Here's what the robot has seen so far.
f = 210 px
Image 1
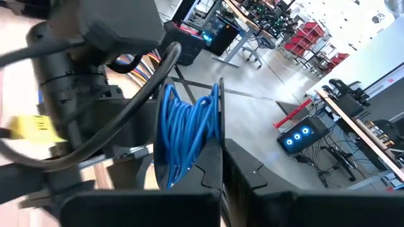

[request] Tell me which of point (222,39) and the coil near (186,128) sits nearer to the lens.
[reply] coil near (186,128)
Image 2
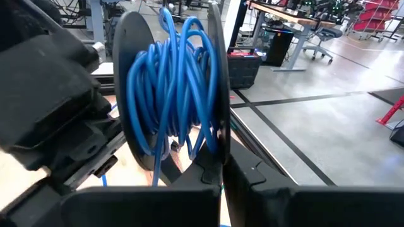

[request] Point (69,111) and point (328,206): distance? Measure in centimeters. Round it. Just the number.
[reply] 12
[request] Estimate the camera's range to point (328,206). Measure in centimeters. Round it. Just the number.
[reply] 3
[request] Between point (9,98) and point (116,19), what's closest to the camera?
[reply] point (9,98)
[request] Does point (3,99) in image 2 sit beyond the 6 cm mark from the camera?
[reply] yep
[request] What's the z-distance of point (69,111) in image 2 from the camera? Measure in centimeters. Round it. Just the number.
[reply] 11
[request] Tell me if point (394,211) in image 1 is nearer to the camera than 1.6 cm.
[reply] nope
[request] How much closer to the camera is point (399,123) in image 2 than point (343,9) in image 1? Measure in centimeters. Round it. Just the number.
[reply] 261
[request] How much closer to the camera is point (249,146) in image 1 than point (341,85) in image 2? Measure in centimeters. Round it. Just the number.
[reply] 80
